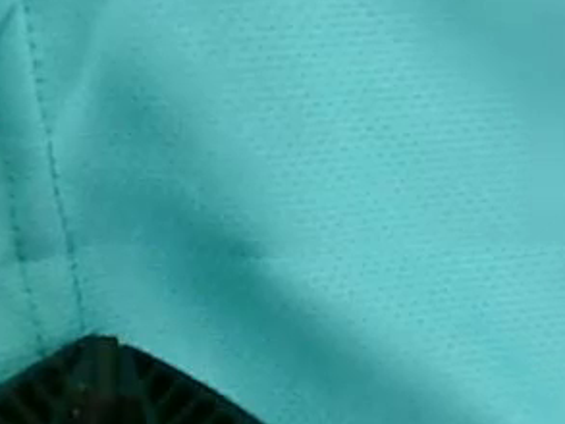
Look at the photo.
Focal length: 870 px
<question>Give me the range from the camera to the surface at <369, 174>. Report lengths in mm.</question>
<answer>Approximately 129 millimeters</answer>
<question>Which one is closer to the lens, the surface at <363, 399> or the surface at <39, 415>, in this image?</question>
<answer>The surface at <39, 415></answer>
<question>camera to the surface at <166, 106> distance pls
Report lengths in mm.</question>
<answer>Approximately 120 millimeters</answer>
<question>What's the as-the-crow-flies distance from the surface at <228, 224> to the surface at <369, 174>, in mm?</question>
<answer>Approximately 22 millimeters</answer>
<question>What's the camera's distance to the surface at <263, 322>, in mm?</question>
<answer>Approximately 133 millimeters</answer>
